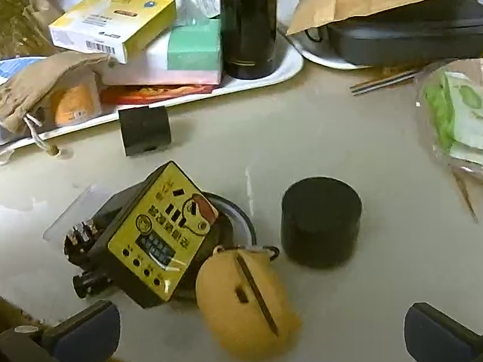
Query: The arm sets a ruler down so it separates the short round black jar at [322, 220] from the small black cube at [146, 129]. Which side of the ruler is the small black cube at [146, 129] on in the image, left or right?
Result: left
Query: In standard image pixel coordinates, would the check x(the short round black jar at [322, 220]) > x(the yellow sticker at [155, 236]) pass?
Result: yes
